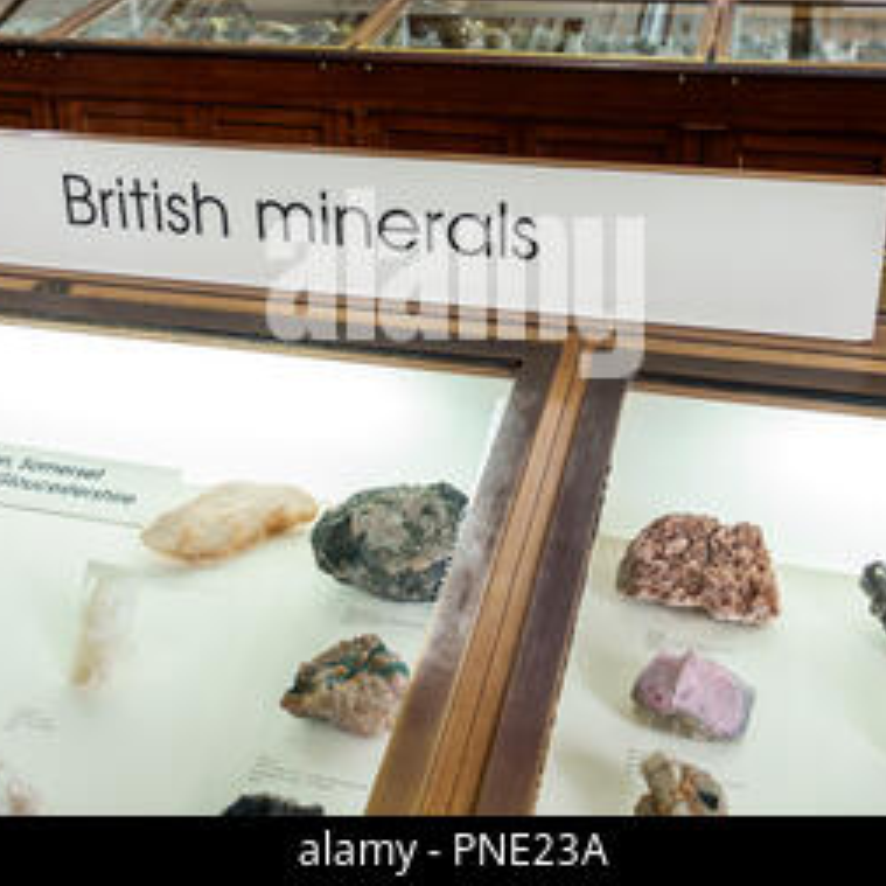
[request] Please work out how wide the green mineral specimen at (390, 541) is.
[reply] 10.3 cm
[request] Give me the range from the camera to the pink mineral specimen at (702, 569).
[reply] 100.3 cm
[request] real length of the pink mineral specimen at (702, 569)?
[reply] 10.7 cm
